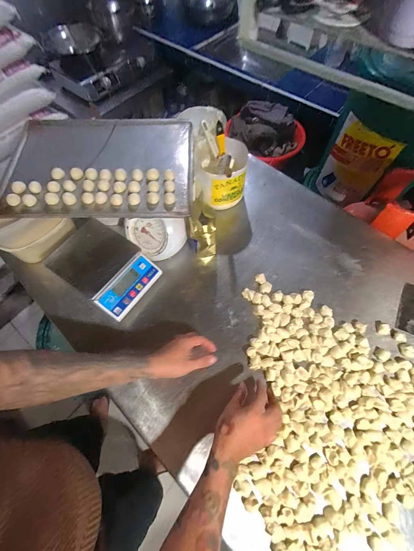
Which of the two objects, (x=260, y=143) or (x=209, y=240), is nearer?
(x=209, y=240)

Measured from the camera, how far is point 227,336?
0.624 meters

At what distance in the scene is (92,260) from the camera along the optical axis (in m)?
0.624

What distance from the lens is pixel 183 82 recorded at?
170.3 cm

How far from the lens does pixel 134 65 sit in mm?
1603

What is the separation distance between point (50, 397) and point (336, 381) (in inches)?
23.04

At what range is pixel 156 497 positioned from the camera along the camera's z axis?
2.409ft

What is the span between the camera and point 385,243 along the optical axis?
77.9cm

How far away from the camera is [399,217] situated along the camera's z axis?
2.470 ft

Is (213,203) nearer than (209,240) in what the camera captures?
No

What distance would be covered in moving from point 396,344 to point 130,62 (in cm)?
203.3

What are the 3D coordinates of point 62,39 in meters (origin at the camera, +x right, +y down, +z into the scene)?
(-0.888, -1.443, 1.536)

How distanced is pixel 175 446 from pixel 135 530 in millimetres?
253

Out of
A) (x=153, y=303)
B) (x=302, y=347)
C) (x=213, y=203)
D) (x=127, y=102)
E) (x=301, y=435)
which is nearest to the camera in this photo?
(x=301, y=435)

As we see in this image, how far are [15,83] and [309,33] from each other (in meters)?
1.660

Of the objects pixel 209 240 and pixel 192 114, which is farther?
pixel 192 114

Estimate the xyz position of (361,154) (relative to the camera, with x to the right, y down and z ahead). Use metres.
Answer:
(0.562, -0.443, 0.931)

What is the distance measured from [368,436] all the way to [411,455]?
86 mm

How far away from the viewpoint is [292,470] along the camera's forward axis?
1.593 ft

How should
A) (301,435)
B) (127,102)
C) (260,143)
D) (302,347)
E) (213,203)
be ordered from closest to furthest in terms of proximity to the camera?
1. (301,435)
2. (302,347)
3. (213,203)
4. (260,143)
5. (127,102)

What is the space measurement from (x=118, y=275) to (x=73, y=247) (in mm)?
156

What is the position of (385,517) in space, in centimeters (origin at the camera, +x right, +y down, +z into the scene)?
(33.3, 45.3, 45.0)

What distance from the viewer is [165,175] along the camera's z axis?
1.929ft
